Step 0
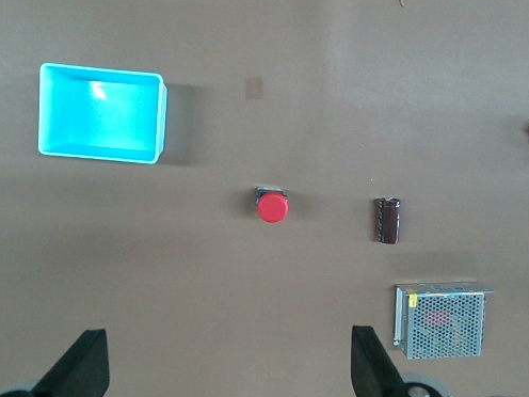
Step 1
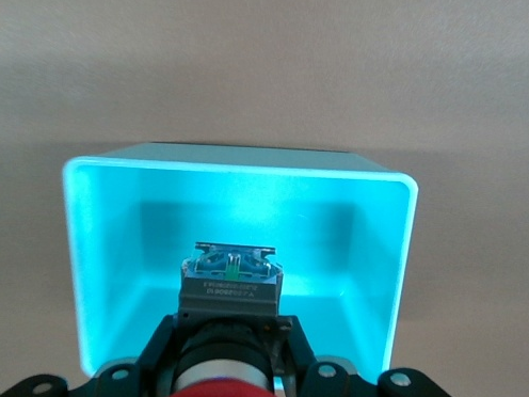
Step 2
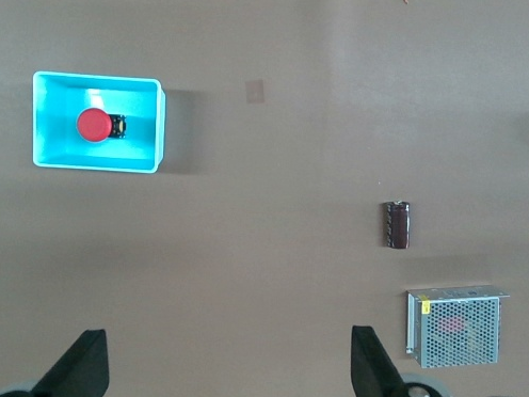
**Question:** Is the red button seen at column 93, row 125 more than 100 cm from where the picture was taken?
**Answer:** No

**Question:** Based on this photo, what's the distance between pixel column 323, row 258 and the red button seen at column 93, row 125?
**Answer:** Roughly 35 cm

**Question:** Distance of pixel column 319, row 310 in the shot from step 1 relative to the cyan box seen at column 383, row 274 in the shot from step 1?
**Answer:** Roughly 7 cm

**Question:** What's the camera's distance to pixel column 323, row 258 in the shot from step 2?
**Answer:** Roughly 59 cm

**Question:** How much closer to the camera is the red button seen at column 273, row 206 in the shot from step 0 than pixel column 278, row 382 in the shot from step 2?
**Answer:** 10 cm

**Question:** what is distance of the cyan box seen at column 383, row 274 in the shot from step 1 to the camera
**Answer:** Roughly 20 cm

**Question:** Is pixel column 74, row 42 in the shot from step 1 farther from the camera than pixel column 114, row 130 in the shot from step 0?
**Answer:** No

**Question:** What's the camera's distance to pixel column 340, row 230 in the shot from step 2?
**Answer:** Roughly 58 cm

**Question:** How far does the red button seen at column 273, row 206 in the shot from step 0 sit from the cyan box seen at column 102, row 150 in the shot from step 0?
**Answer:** Roughly 24 cm

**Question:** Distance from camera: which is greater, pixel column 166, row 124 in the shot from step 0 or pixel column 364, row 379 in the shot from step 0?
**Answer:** Pixel column 166, row 124 in the shot from step 0

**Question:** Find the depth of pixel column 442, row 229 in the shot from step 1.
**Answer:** Roughly 25 cm

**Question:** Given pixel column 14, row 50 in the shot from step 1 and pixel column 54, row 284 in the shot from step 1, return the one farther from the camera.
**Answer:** Pixel column 54, row 284 in the shot from step 1

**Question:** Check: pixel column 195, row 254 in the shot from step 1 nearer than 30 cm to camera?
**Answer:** Yes

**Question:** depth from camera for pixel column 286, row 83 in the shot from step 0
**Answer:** Roughly 56 cm

